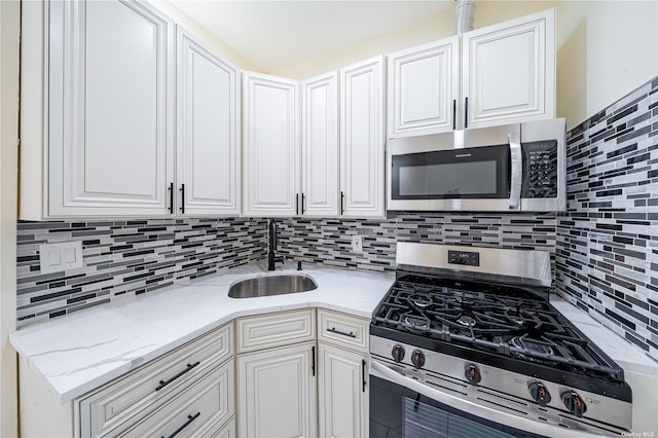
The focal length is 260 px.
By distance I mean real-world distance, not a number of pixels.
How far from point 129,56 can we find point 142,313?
1084 mm

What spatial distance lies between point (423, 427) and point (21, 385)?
150 cm

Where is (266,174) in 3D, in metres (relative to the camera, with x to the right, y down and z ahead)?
(-0.40, -0.29, 1.68)

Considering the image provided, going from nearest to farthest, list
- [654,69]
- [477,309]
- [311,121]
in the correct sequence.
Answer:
[654,69], [477,309], [311,121]

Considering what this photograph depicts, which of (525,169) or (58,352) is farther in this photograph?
(525,169)

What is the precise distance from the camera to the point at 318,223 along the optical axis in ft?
6.95

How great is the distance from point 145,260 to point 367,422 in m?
1.40

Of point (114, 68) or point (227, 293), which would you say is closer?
point (114, 68)

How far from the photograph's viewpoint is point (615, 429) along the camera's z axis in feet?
2.37

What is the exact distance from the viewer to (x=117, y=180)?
3.34 ft

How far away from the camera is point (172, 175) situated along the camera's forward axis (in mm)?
1221

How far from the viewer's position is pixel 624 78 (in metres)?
0.89

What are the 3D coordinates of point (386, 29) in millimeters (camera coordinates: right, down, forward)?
(395, -1313, 1802)

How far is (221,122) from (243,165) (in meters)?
0.26

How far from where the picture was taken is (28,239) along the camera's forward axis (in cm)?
102

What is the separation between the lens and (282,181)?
1.73 m

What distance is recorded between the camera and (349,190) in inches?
63.2

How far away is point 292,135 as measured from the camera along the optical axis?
175cm

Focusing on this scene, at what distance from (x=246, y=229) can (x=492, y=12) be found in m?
2.19

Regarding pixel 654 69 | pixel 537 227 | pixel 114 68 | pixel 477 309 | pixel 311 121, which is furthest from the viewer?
pixel 311 121

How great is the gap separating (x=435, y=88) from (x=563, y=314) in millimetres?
1220

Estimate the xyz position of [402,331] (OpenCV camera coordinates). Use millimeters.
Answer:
(293, 448, 1036)

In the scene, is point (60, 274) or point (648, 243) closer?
point (648, 243)
